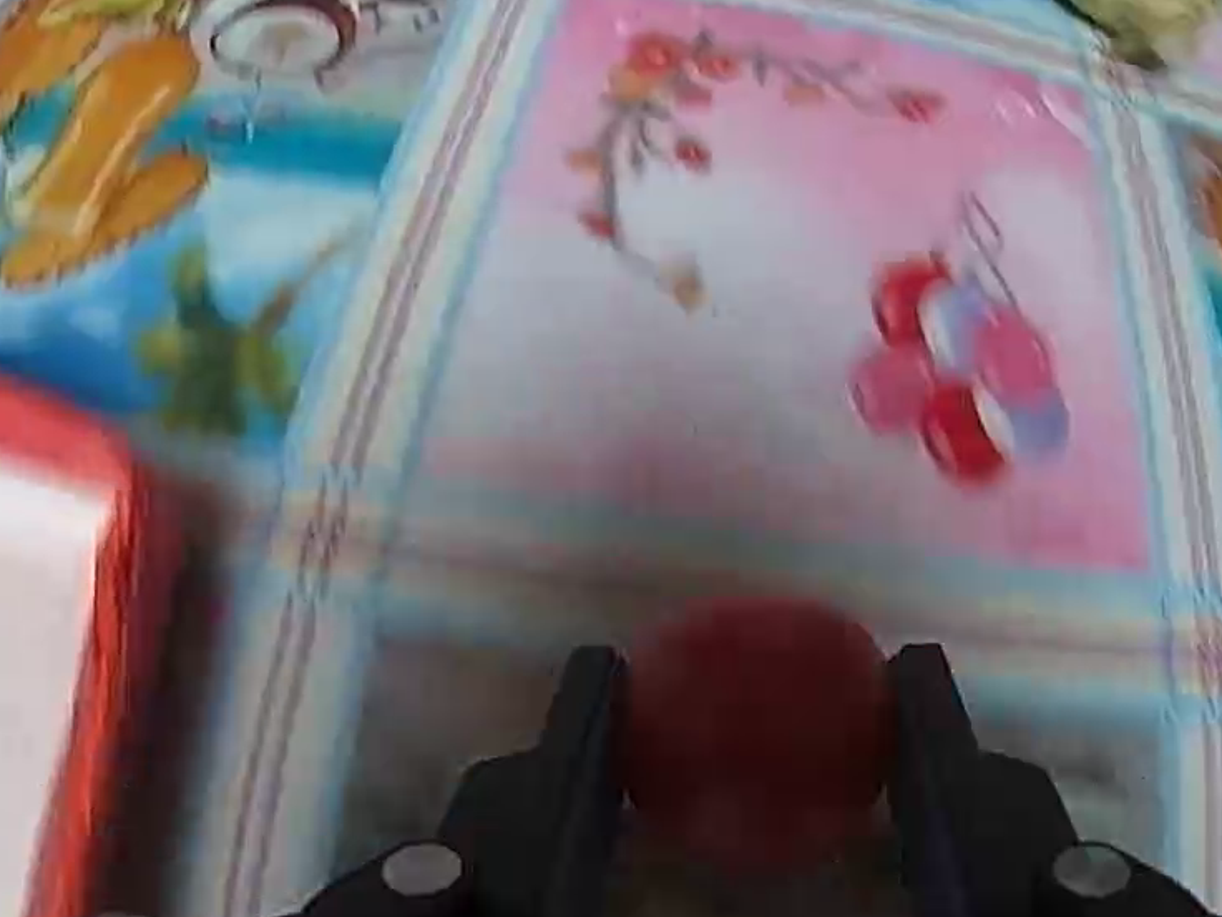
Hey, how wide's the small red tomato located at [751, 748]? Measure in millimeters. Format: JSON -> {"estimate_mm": 28}
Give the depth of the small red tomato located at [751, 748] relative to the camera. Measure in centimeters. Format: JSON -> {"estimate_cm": 9.9}
